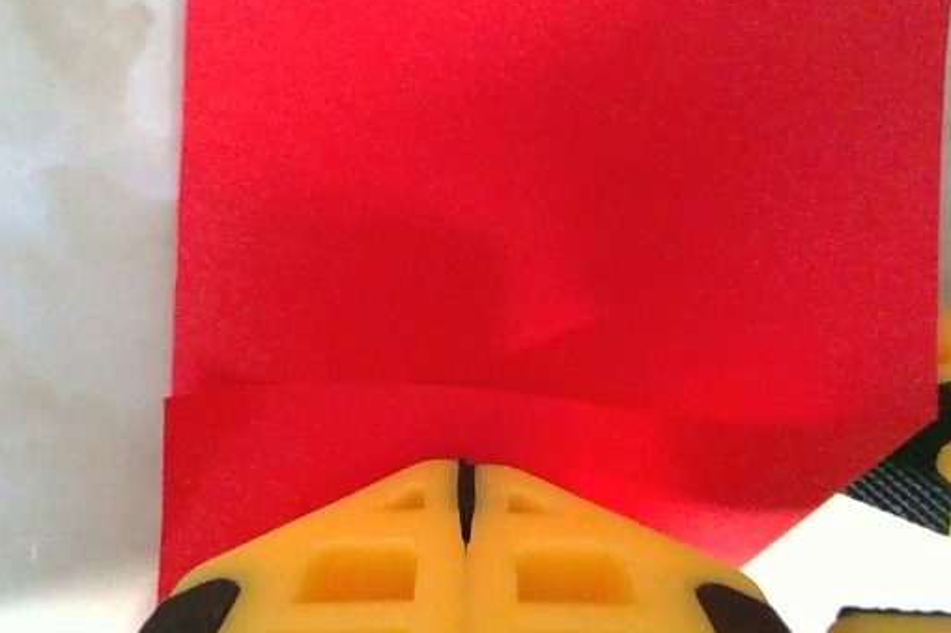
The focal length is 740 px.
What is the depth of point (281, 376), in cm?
9.4
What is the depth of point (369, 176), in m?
0.091
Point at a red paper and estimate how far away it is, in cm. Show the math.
Location: (563, 94)
Endpoints: (184, 172), (938, 172)
Size in pixels = 938 - 184 = 754 px
Real size ≈ 10.4 cm
Distance = focal length * real size / size in pixels = 740 * 10.4 / 754 = 10.2 cm
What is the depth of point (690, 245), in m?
0.100
